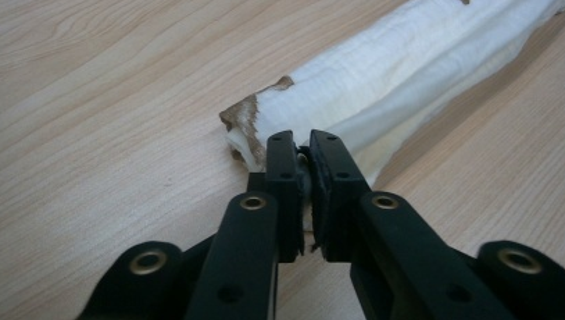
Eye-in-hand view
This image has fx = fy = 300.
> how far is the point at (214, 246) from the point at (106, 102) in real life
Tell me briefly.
Around 12.9 cm.
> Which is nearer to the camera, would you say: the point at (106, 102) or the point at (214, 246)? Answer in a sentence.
The point at (214, 246) is closer to the camera.
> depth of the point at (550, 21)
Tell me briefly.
Somewhere near 21.2 cm.
